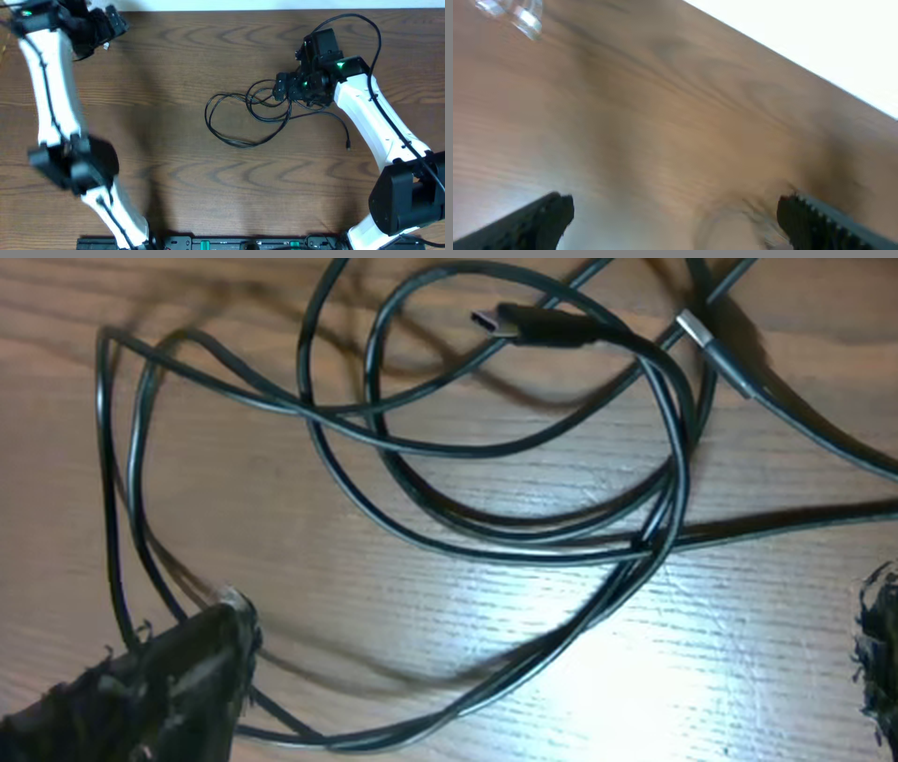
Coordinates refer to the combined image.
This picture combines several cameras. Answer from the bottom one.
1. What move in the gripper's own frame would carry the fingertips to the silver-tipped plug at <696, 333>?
4.6cm to the right, 2.3cm up, 10.9cm forward.
